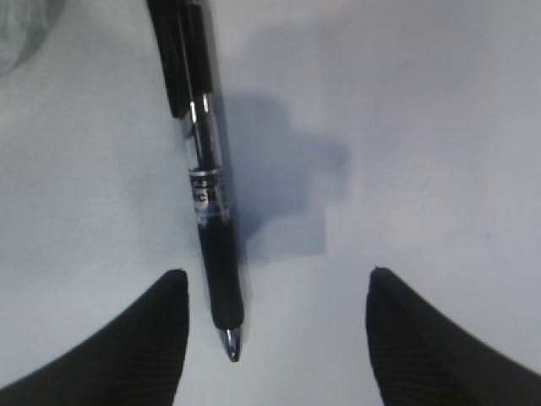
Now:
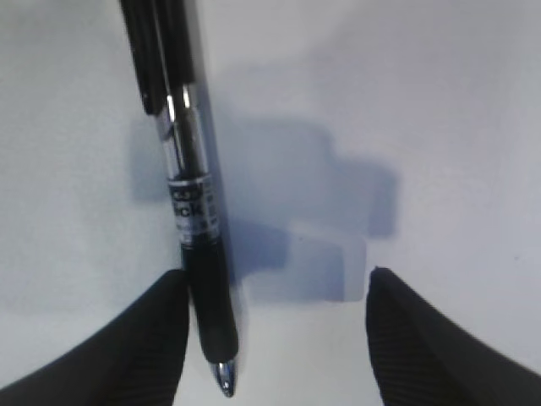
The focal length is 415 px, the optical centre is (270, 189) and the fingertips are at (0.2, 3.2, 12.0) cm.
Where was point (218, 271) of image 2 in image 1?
[228, 248]
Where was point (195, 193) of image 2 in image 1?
[211, 182]
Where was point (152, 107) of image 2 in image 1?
[178, 113]
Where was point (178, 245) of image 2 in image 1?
[196, 225]
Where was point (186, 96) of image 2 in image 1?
[205, 102]
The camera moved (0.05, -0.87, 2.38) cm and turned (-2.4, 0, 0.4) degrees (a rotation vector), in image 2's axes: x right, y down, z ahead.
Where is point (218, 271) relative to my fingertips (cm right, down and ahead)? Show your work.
In image 1: (228, 248)
Lens distortion: small
With the camera's turn undone = (228, 248) rotated by (2.4, 0, -0.4) degrees = (229, 231)
Disparity in y = 231 − 271 = -40 px
Pixels from centre = 231 − 189 = 42 px
Depth = (focal length × move down − pixels from centre × move ahead) ÷ disparity = (415 × (-0.87) − 42 × 2.38) ÷ (-40) = (-361.05 − 99.96) ÷ (-40) = -461.01 ÷ (-40) = 11.5 cm
Right of the camera = (x − centre x) × depth ÷ focal length = (218 − 270) × 11.5 ÷ 415 = -1.4 cm
Down from the camera = (y − centre y) × depth ÷ focal length = (271 − 189) × 11.5 ÷ 415 = 2.3 cm
Offset = (right, down, depth) − fingertips = (-1.4, 2.3, 11.5) − (0.2, 3.2, 12.0) = (-1.6, -0.9, -0.5) cm
If I closed now, would that point be between the fingertips? maybe
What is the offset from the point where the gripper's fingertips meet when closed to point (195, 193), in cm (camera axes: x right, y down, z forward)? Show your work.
In image 1: (211, 182)
Lens distortion: small
With the camera's turn undone = (211, 182) rotated by (2.4, 0, -0.4) degrees = (211, 165)
Disparity in y = 165 − 193 = -28 px
Pixels from centre = 165 − 189 = -24 px
Depth = (focal length × move down − pixels from centre × move ahead) ÷ disparity = (415 × (-0.87) − (-24) × 2.38) ÷ (-28) = (-361.05 − (-57.12)) ÷ (-28) = -303.93 ÷ (-28) = 10.9 cm
Right of the camera = (x − centre x) × depth ÷ focal length = (195 − 270) × 10.9 ÷ 415 = -2.0 cm
Down from the camera = (y − centre y) × depth ÷ focal length = (193 − 189) × 10.9 ÷ 415 = 0.1 cm
Offset = (right, down, depth) − fingertips = (-2.0, 0.1, 10.9) − (0.2, 3.2, 12.0) = (-2.2, -3.1, -1.1) cm
If I closed now, would that point be between the fingertips? no
